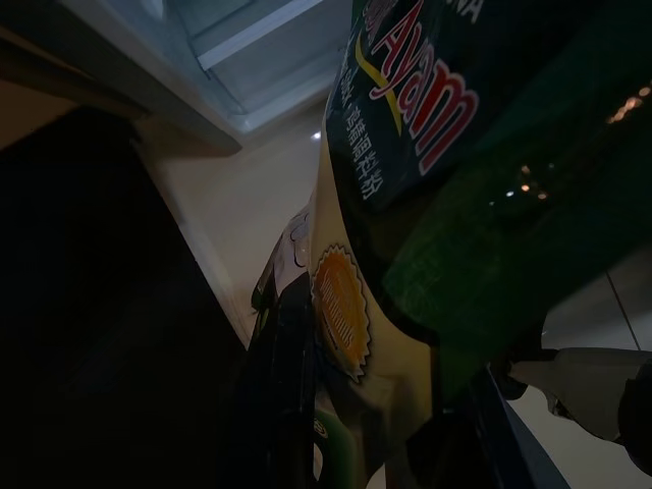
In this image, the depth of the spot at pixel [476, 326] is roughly 2.4 inches.
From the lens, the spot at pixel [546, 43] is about 2.0 inches away.
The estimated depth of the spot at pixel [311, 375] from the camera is 2.6 inches.
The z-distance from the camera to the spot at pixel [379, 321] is 2.6 inches.
